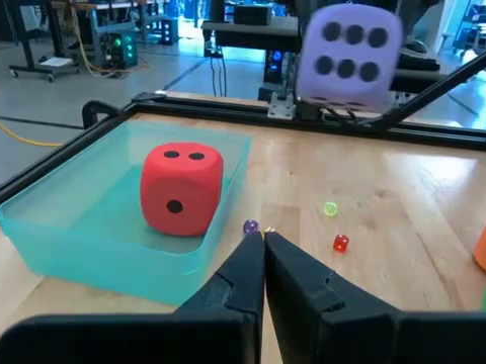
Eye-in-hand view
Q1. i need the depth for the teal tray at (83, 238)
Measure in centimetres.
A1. 26.7

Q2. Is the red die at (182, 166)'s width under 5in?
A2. yes

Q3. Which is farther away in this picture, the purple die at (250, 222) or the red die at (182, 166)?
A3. purple die

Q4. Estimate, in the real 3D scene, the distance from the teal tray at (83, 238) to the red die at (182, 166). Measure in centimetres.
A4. 11.0

